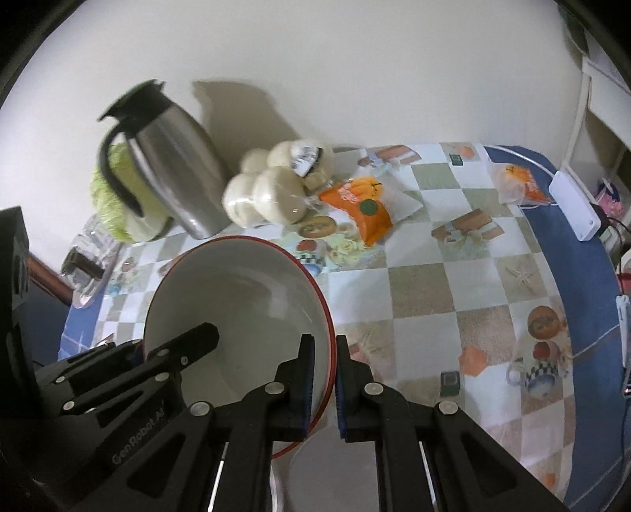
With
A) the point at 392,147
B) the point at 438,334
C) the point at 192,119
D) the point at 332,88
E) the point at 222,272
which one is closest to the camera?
the point at 222,272

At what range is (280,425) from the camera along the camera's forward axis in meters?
0.064

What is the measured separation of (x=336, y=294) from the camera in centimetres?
26.4

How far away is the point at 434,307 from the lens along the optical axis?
0.228 metres

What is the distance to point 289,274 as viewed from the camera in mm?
127

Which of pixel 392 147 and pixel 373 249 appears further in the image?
pixel 392 147

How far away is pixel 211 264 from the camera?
0.448ft

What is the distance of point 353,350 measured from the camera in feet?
0.756

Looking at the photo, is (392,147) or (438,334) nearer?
(438,334)

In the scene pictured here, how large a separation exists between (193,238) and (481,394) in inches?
18.53

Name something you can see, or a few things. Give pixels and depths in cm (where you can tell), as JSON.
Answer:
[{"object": "checked tablecloth", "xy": [454, 284], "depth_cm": 23.4}, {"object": "white dish", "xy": [331, 473]}]

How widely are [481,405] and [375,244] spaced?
0.216m

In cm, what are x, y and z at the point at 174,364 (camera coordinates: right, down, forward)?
(-7.3, 4.4, 10.0)

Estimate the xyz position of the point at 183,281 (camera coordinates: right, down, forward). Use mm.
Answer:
(-84, 2, 132)

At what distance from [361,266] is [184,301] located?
0.193m

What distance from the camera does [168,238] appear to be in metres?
0.409

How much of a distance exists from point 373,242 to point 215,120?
337 mm

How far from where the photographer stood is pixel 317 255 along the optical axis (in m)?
0.295
